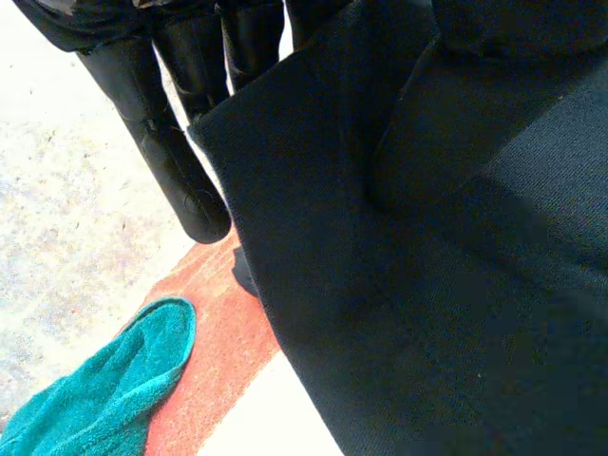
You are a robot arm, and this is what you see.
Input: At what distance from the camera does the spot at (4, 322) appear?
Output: 56.1 centimeters
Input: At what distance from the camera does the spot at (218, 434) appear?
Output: 27.0 centimeters
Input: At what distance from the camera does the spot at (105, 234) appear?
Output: 60.5 centimeters
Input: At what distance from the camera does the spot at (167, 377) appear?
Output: 34.2 centimeters
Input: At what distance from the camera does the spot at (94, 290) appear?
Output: 61.1 centimeters
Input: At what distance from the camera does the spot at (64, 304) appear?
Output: 59.4 centimeters
